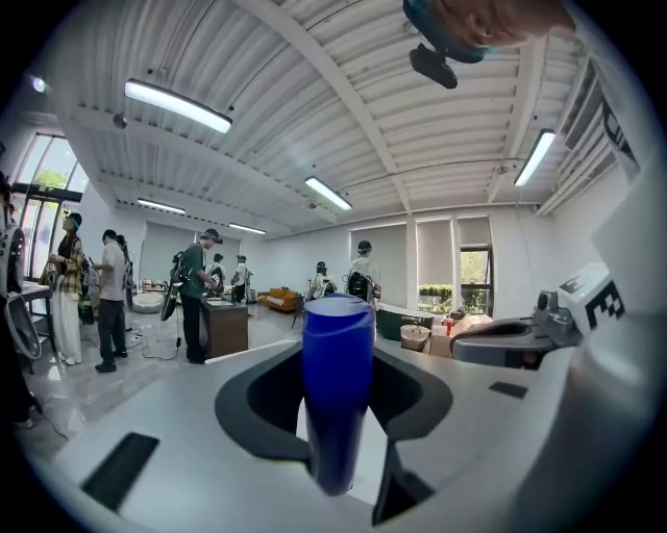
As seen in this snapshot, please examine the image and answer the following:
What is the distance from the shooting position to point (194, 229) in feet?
13.013

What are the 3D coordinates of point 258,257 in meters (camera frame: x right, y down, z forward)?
(-2.982, -0.293, 6.057)

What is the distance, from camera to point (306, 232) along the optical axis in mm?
5287

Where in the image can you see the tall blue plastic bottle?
[337, 395]

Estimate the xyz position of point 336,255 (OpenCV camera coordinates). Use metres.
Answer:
(0.116, -0.273, 4.586)

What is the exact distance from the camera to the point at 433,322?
2621 millimetres

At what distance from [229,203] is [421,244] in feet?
15.718

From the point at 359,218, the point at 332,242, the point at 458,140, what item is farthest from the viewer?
the point at 332,242

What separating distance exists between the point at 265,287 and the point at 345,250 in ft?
12.978

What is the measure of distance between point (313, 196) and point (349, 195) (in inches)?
31.22

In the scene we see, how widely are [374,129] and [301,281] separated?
463.1cm

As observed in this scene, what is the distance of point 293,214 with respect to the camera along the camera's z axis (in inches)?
169.61

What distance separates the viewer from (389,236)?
379.4cm

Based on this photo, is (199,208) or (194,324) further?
(199,208)

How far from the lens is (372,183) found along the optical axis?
106.58 inches

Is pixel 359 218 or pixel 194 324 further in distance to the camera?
pixel 359 218

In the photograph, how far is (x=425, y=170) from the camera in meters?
2.111

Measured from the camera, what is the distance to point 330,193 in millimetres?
2518
